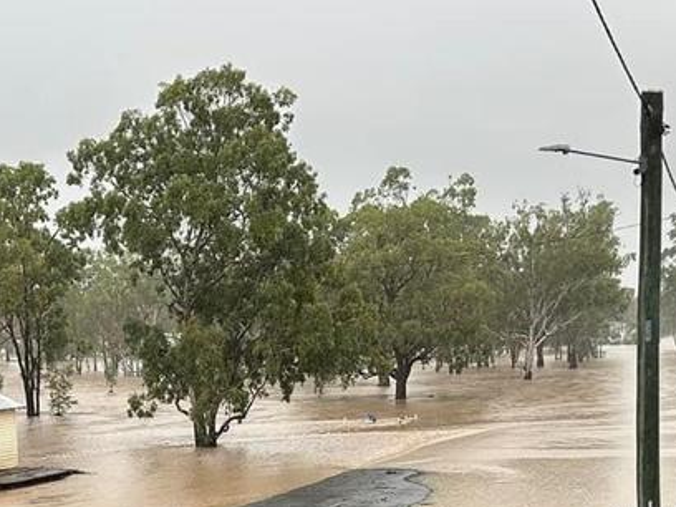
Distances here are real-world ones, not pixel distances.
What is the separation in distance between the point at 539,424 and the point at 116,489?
112 ft

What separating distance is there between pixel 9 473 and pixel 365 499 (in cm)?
1769

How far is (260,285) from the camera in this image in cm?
5787

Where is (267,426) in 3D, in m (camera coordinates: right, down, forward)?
(-5.03, 12.21, 78.40)

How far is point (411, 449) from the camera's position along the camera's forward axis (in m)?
56.7

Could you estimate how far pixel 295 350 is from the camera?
58.5m

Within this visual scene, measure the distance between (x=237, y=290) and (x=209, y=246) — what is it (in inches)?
108

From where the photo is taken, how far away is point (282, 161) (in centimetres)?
5845

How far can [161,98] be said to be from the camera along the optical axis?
5916 centimetres

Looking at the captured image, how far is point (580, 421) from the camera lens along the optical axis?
7242 cm

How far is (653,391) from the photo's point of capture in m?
14.8

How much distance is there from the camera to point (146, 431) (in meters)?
73.3

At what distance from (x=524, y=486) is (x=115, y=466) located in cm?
2163

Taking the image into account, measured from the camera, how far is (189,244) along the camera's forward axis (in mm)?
58267

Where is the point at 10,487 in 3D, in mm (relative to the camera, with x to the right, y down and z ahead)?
(-13263, 9448, 44010)

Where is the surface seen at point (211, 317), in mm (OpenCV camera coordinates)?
(-6741, 3393, 59035)
